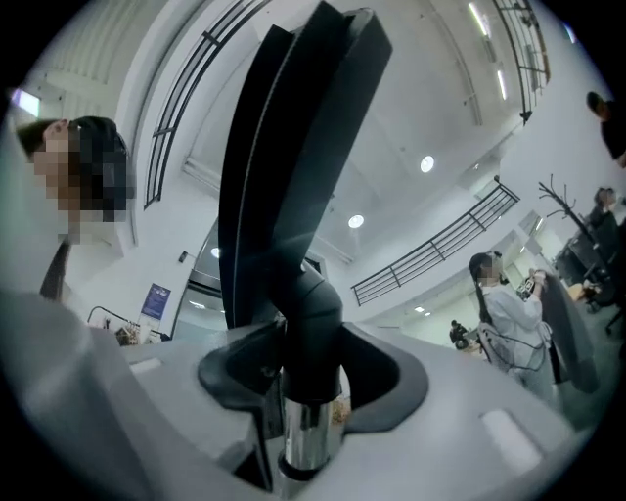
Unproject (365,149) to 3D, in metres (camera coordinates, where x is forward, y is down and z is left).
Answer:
(4.052, -3.188, -1.604)

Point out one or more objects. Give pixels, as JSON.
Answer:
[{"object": "floor nozzle", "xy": [293, 137]}]

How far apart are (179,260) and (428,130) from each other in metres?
7.516

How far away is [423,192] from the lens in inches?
185.47

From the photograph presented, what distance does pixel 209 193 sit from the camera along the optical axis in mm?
2961

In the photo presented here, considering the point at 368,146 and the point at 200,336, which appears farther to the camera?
the point at 368,146

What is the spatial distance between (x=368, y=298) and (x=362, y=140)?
5.220 meters

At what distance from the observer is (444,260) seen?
341.8cm

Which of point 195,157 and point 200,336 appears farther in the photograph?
point 195,157

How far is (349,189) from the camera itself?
15.888 ft

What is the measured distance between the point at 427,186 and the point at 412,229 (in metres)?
1.861

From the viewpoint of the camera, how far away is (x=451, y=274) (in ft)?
10.212

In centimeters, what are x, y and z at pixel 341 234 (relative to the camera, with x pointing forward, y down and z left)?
(565.0, -55.6, -103.8)

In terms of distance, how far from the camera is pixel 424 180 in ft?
14.739

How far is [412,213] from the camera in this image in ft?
16.160

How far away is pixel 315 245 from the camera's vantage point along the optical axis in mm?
5312

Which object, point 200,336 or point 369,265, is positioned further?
point 369,265

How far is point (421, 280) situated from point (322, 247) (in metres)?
3.465
